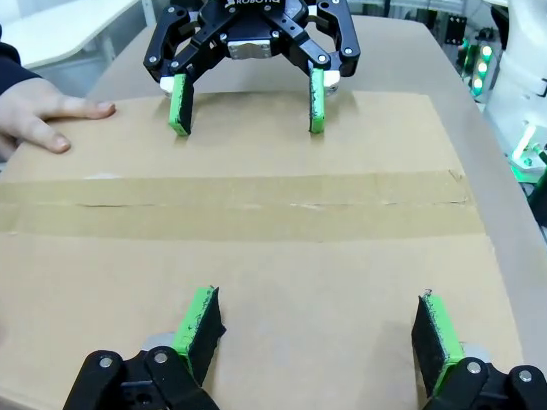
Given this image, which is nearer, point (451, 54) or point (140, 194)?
point (140, 194)

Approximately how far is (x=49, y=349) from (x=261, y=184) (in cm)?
13.9

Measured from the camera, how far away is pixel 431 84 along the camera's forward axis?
473 millimetres

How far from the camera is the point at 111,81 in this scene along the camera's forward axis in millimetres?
545

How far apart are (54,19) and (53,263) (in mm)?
1191

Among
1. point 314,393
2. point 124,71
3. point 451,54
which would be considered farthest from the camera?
point 451,54

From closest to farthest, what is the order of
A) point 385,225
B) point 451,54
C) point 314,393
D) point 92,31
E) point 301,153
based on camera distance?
1. point 314,393
2. point 385,225
3. point 301,153
4. point 92,31
5. point 451,54

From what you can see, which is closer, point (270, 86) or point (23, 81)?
point (23, 81)

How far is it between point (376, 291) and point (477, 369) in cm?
6.5

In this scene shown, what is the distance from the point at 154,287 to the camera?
0.16 m

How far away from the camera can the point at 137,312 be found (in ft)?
0.49

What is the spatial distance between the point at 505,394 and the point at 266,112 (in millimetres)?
224

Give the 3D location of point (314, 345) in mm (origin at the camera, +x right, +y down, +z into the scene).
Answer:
(16, 56, 136)

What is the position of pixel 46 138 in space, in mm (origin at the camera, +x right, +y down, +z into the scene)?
(-180, -53, 245)

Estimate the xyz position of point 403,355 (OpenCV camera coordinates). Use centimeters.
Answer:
(5.1, 6.0, 12.9)

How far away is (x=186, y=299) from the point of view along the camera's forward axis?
0.502ft

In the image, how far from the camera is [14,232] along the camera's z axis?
185 millimetres

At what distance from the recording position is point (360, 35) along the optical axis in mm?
590

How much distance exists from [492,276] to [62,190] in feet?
0.82

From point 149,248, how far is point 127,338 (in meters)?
0.05

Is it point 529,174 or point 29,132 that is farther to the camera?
point 529,174

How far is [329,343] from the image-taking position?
136 millimetres

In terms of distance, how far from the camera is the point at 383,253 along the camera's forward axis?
162 millimetres
